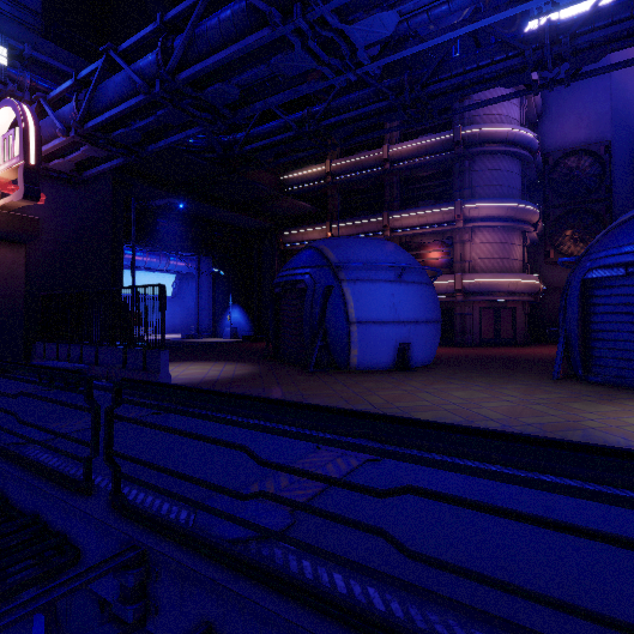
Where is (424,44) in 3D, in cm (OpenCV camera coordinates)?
(261, -651, 889)

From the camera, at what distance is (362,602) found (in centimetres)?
251

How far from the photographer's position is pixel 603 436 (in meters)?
5.78

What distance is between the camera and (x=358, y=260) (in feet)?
45.6

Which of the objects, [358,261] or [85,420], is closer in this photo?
[85,420]

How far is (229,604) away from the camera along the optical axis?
2692 millimetres

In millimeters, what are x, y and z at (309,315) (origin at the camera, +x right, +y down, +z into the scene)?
(-205, -51, 13743)

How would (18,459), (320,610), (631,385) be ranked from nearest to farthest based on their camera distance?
(320,610)
(18,459)
(631,385)

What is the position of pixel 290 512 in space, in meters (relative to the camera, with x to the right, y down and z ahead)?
(-0.25, 1.98, 3.96)

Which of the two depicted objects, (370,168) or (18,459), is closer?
(18,459)

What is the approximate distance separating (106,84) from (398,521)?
1568cm

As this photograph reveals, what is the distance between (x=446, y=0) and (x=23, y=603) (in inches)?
454

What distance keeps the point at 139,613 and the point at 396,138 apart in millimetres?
28986

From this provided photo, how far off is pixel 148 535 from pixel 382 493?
2308mm

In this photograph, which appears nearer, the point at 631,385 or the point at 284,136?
the point at 631,385

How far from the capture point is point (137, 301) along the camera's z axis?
11.5 m

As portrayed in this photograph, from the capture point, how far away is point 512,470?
487cm

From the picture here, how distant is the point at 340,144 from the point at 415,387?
14302 millimetres

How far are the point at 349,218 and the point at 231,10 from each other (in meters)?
19.4

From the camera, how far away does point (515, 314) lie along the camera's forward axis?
24.7m

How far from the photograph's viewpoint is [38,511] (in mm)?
4413

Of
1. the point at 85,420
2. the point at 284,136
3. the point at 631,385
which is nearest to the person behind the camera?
the point at 85,420

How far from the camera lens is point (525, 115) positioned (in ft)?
89.9
